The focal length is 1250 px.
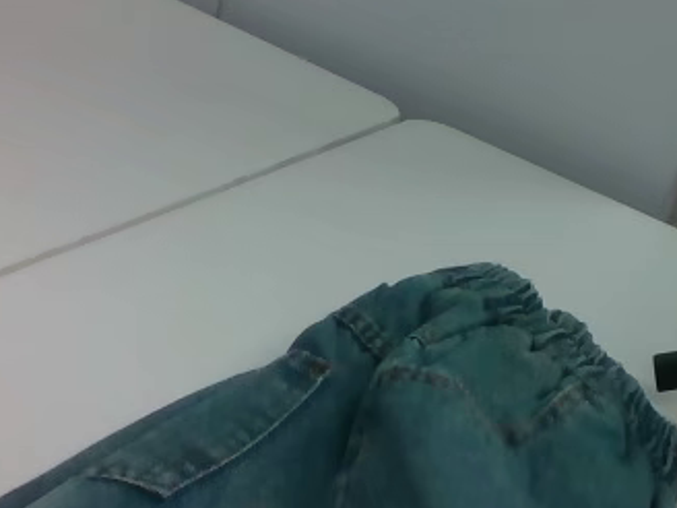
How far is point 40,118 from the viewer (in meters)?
0.752

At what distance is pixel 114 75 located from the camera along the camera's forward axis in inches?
33.14

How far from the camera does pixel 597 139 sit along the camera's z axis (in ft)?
2.993

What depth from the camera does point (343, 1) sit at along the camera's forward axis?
98.0cm

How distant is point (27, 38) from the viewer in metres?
0.862

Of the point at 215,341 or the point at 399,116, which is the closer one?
the point at 215,341

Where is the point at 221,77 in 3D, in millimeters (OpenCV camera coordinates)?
(-80, -123, 886)

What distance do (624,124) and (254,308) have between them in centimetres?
39.7

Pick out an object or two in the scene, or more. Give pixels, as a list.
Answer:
- waist (494,302)

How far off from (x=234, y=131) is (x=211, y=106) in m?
0.036

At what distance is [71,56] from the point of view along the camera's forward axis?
33.61 inches

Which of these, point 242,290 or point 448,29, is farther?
point 448,29

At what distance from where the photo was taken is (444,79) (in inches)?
37.69

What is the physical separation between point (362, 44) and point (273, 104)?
147 mm

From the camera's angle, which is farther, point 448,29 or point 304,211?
point 448,29

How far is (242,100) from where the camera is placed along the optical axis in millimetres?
858

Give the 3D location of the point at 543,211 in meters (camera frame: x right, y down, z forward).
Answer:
(0.133, -0.028, 0.812)

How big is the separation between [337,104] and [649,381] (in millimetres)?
345
